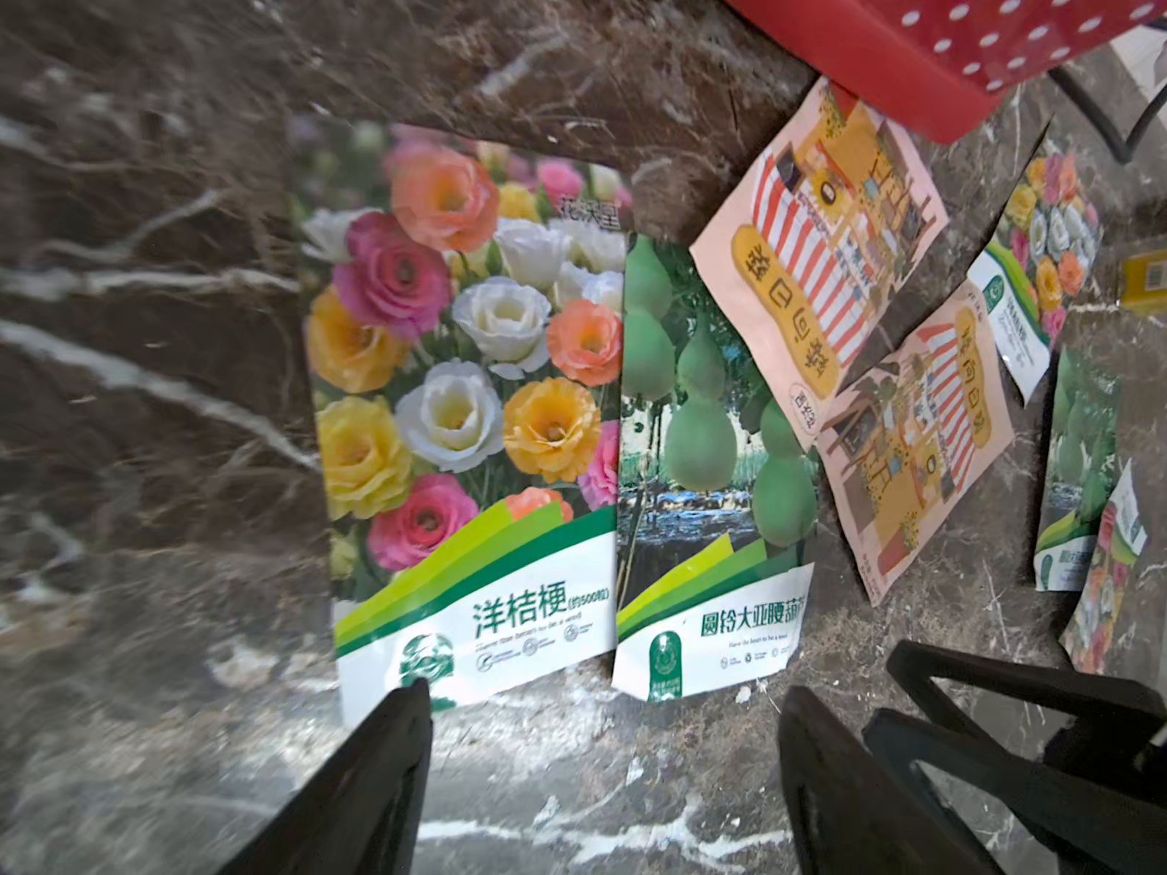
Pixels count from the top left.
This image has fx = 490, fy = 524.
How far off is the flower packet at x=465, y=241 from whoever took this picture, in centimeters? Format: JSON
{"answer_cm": 16.3}
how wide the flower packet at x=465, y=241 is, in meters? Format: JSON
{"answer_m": 0.103}
